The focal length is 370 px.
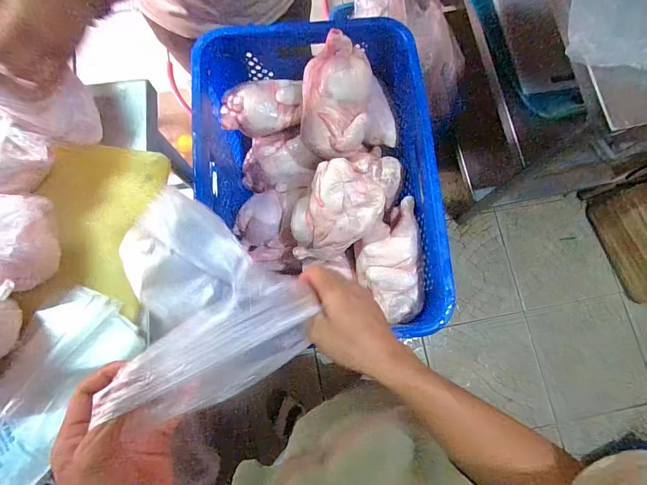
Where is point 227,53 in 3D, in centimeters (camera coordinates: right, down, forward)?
(-16.8, -32.9, 63.8)

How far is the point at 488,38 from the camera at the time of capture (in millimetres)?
1068

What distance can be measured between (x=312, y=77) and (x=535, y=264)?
1.234 metres

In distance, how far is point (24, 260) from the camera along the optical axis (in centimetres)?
44.2

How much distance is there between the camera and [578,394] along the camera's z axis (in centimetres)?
132.8

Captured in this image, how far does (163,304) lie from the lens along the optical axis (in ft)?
1.135

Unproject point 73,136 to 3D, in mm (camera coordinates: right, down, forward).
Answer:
(-343, -145, 502)

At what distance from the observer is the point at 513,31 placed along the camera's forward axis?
39.50 inches

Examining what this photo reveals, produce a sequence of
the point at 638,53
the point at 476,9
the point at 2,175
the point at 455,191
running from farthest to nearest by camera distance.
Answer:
the point at 455,191, the point at 476,9, the point at 638,53, the point at 2,175

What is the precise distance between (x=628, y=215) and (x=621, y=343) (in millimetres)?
491

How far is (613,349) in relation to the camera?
136.9 centimetres

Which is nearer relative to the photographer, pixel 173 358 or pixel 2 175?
pixel 173 358

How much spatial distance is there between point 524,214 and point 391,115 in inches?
41.07

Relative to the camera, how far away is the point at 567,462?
0.317m

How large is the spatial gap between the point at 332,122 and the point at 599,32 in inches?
20.27

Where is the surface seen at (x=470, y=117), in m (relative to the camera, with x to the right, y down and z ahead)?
(0.508, -0.432, 1.268)

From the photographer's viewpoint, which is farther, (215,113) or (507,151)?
(507,151)

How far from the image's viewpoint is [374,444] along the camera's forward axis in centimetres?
38.9

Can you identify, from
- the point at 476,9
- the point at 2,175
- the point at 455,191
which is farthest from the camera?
the point at 455,191

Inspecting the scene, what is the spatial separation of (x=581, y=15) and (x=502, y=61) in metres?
0.407

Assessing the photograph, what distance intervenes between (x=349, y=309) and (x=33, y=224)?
0.405m

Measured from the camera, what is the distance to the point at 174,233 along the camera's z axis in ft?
1.122

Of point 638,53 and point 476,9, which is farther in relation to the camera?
point 476,9
